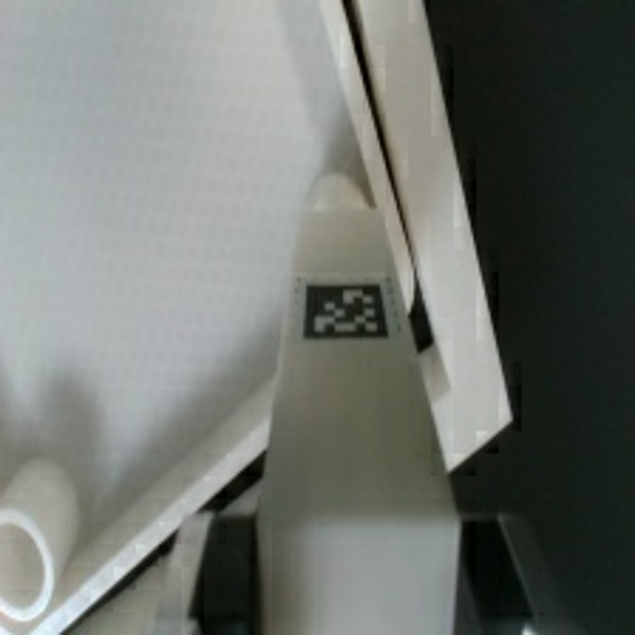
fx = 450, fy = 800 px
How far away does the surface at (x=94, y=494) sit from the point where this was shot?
The surface at (x=94, y=494) sits about 223 mm away.

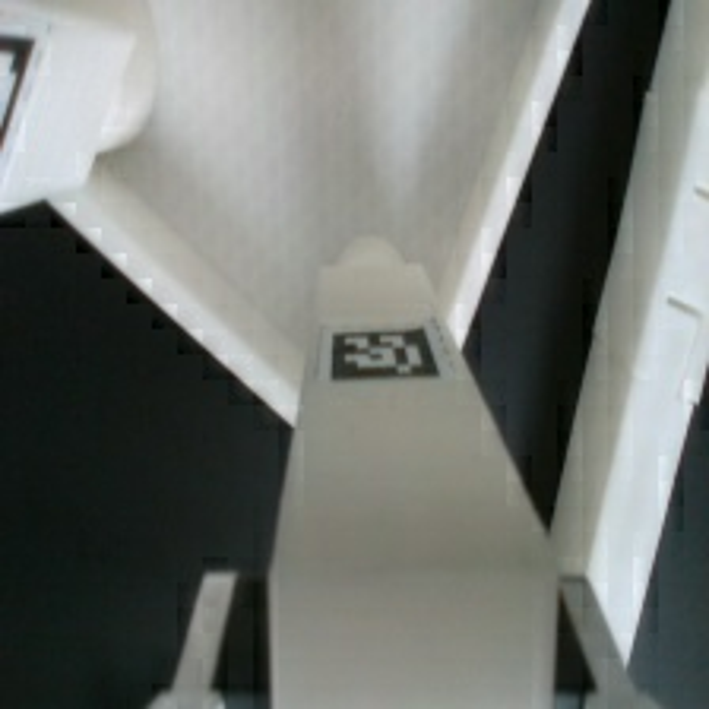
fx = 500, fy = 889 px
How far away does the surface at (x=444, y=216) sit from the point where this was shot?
The surface at (x=444, y=216) sits about 179 mm away.

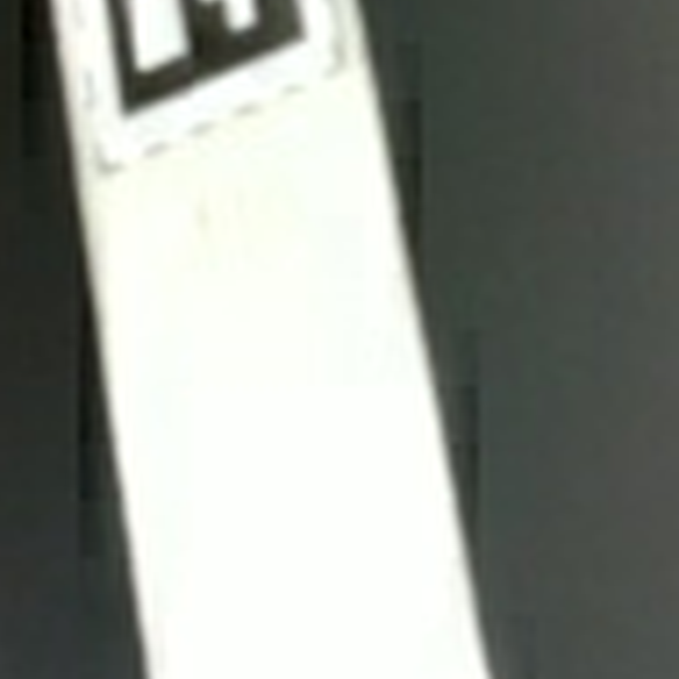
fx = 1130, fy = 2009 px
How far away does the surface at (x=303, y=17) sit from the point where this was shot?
The surface at (x=303, y=17) sits about 118 mm away.

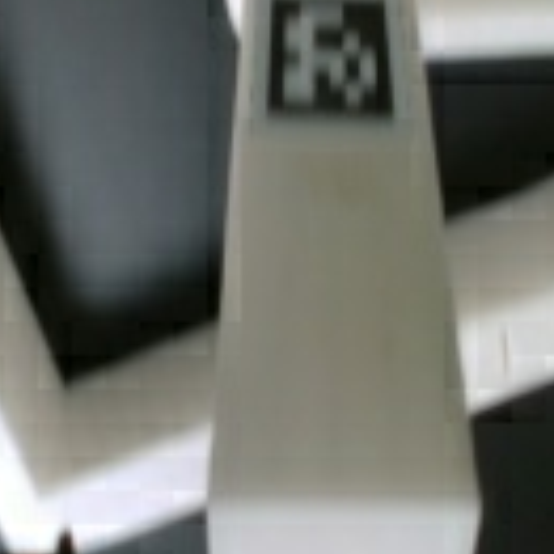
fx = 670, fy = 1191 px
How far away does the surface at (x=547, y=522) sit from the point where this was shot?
The surface at (x=547, y=522) sits about 291 mm away.

